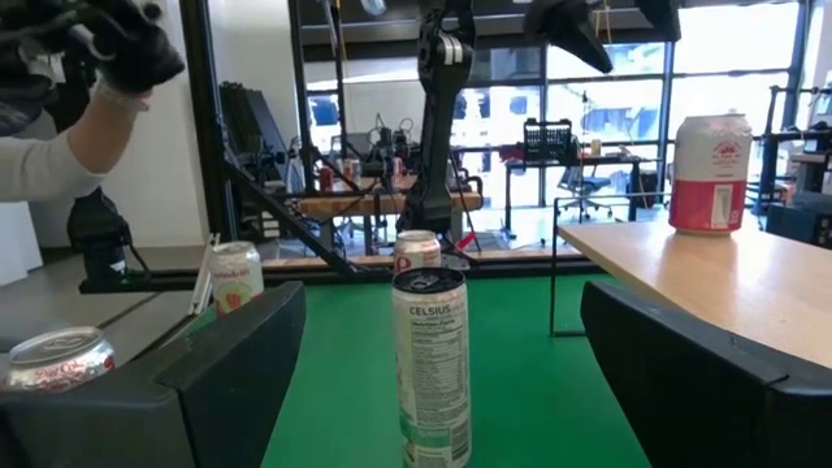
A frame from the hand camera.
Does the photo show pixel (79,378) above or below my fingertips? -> below
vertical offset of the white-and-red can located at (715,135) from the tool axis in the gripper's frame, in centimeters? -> 0.3 up
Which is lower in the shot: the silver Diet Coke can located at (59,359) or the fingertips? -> the silver Diet Coke can located at (59,359)
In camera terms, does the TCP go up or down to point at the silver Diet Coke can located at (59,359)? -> down
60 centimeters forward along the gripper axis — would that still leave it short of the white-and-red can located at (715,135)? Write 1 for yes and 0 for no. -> 0
